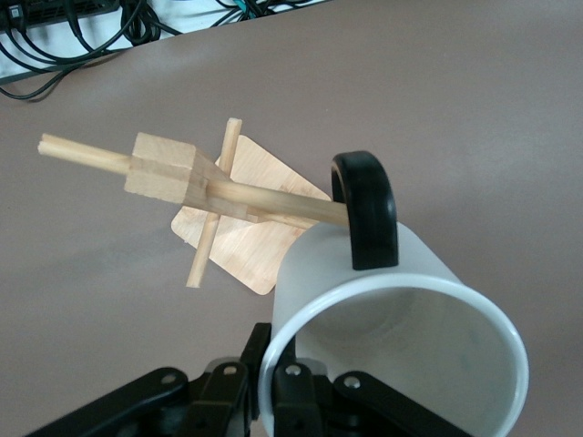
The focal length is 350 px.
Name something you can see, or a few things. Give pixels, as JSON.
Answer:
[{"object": "rack", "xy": [231, 214]}]

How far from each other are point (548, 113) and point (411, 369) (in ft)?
1.587

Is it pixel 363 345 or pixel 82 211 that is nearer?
pixel 363 345

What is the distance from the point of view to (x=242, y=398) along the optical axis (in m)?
0.102

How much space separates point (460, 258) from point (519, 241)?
86 mm

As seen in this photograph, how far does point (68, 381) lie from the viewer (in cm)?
46.9

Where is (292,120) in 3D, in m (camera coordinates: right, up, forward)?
(-0.002, 0.140, 0.484)

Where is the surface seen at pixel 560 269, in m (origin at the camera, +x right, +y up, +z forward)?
(0.367, -0.066, 0.483)

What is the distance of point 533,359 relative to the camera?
478 millimetres

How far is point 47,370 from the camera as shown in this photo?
469 millimetres

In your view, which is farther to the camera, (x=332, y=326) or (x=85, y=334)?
(x=85, y=334)

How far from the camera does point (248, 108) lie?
1.589 feet

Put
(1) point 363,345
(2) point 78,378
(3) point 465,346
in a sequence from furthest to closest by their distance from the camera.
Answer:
(2) point 78,378, (1) point 363,345, (3) point 465,346

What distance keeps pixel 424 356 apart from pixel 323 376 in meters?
0.082

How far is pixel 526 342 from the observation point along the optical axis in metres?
0.480

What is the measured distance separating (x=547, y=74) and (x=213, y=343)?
59.5cm

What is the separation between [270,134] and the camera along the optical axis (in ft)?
1.586

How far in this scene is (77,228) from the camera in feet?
1.562
